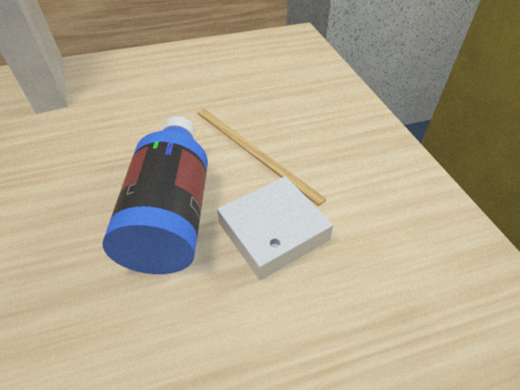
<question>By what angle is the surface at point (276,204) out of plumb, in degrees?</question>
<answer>90 degrees.</answer>
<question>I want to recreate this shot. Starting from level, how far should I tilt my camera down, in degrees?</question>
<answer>48 degrees.</answer>
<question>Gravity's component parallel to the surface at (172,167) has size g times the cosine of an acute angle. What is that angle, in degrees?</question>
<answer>65 degrees.</answer>
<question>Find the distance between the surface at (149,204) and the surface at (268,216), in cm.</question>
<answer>9.2 centimetres.</answer>
